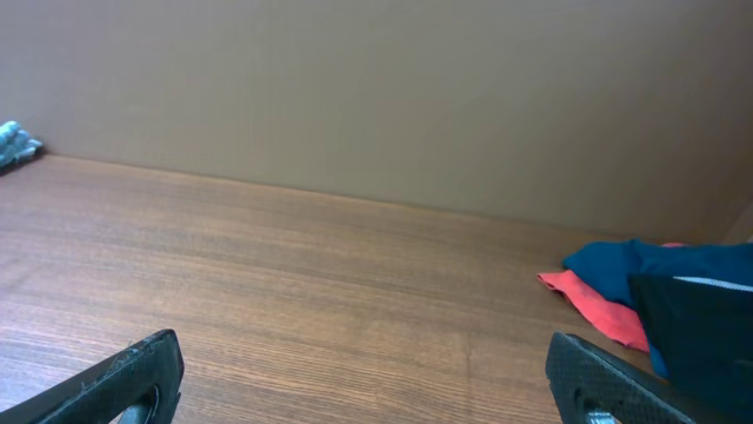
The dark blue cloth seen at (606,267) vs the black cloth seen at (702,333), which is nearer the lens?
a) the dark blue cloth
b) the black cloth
b)
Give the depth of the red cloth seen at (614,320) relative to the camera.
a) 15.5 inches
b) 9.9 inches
a)
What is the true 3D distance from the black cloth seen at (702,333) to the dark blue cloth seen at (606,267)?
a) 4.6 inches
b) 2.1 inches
a)
